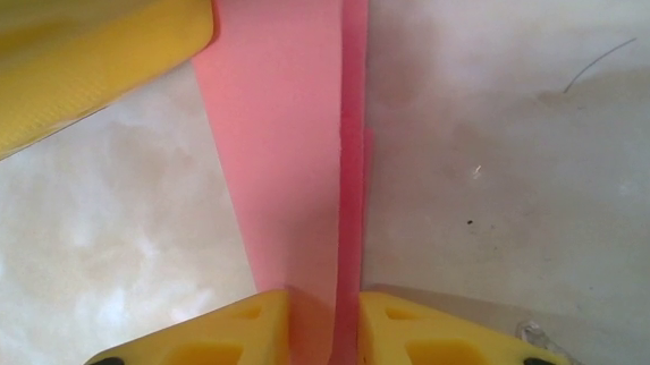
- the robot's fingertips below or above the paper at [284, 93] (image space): below
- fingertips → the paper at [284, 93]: 5cm
